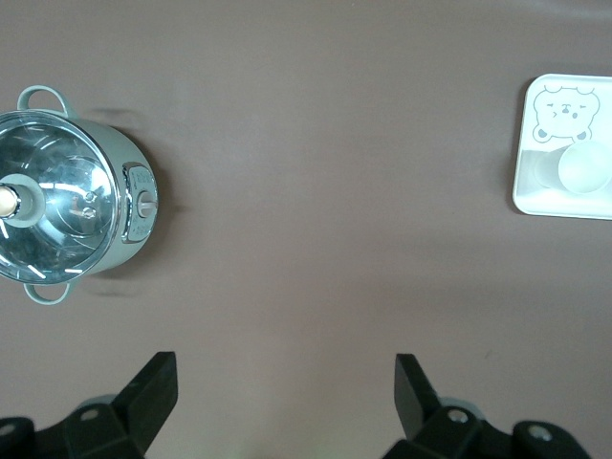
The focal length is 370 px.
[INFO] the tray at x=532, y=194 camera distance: 59.8 cm
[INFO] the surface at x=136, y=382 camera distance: 12.5 cm
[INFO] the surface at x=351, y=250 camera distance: 63.2 cm
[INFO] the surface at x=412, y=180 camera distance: 61.3 cm
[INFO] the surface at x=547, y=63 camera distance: 58.2 cm
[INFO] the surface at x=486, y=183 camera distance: 60.9 cm
